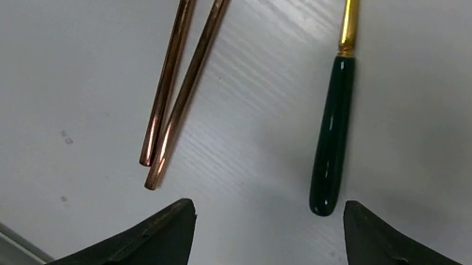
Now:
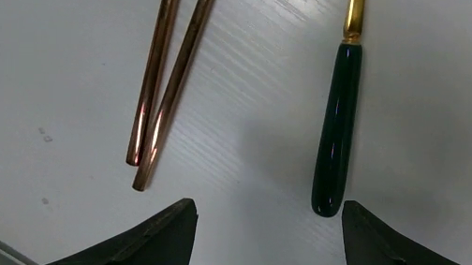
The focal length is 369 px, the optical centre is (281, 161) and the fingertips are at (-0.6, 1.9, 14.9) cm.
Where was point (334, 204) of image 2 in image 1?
[329, 205]
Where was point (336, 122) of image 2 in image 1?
[332, 128]
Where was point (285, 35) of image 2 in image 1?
[286, 49]
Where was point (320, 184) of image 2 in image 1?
[317, 186]
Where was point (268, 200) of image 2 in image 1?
[269, 201]
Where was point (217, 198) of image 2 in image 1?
[222, 198]
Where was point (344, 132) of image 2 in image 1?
[339, 138]
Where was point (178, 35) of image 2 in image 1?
[189, 47]
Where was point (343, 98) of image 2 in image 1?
[338, 106]
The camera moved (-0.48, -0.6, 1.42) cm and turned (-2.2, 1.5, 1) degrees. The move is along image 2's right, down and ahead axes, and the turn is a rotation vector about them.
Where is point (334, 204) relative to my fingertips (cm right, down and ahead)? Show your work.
In image 1: (329, 205)
Lens distortion: small
With the camera's turn undone = (329, 205) rotated by (2.2, -1.5, -1) degrees = (320, 190)
Shift in x = 320 - 334 = -14 px
Pixels from centre = 320 - 281 = 39 px
Depth = (focal length * move right - pixels from centre * move ahead) / shift = (369 * (-0.48) - 39 * 1.42) / (-14) = (-177.12 - 55.38) / (-14) = -232.5 / (-14) = 16.6 cm
Right of the camera = (x - centre x) * depth / focal length = (334 - 281) * 16.6 / 369 = 2.4 cm
Down from the camera = (y - centre y) * depth / focal length = (204 - 161) * 16.6 / 369 = 1.9 cm
From the fingertips = (right, down, depth) - fingertips = (2.4, 1.9, 16.6) - (-0.6, 1.9, 14.9) = (3.0, 0.0, 1.7) cm
Would closing now pinch that exact spot? maybe
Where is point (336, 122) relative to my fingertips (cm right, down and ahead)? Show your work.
In image 1: (332, 128)
Lens distortion: small
With the camera's turn undone = (332, 128) rotated by (2.2, -1.5, -1) degrees = (322, 113)
Shift in x = 322 - 336 = -14 px
Pixels from centre = 322 - 281 = 41 px
Depth = (focal length * move right - pixels from centre * move ahead) / shift = (369 * (-0.48) - 41 * 1.42) / (-14) = (-177.12 - 58.22) / (-14) = -235.34 / (-14) = 16.8 cm
Right of the camera = (x - centre x) * depth / focal length = (336 - 281) * 16.8 / 369 = 2.5 cm
Down from the camera = (y - centre y) * depth / focal length = (122 - 161) * 16.8 / 369 = -1.8 cm
From the fingertips = (right, down, depth) - fingertips = (2.5, -1.8, 16.8) - (-0.6, 1.9, 14.9) = (3.1, -3.7, 1.9) cm
Would closing now pinch that exact spot? no
